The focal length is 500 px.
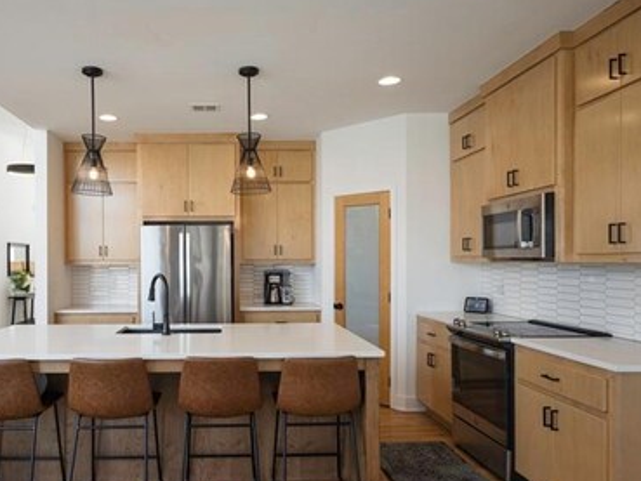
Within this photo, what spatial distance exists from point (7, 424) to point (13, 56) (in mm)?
2229

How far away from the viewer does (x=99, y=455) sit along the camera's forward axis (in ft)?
8.74

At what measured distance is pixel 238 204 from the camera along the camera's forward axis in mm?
4971

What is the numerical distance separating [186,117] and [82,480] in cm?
298

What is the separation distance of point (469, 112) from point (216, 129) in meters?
2.21

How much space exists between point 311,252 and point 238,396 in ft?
9.62

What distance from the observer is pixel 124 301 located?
5.20 meters

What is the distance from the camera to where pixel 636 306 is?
3.07 meters

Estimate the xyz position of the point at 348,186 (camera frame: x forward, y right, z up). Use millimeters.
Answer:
(4895, 227, 506)

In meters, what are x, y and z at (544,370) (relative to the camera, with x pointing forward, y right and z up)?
(2.75, 1.12, -0.68)

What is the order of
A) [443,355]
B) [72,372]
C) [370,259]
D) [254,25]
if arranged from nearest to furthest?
[72,372], [254,25], [443,355], [370,259]

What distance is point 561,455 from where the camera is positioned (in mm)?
2624

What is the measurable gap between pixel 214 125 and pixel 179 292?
1.60m

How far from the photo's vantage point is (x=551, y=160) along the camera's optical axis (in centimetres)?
316

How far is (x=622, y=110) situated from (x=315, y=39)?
158 cm

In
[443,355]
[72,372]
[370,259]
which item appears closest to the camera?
[72,372]

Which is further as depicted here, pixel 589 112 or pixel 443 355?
pixel 443 355

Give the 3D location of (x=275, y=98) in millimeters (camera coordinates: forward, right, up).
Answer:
(3897, -377, 1098)

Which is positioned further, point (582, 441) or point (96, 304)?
point (96, 304)

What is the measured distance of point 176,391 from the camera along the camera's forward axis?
278 centimetres

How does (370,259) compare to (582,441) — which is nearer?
(582,441)

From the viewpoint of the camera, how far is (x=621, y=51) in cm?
275

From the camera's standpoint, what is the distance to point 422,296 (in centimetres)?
457
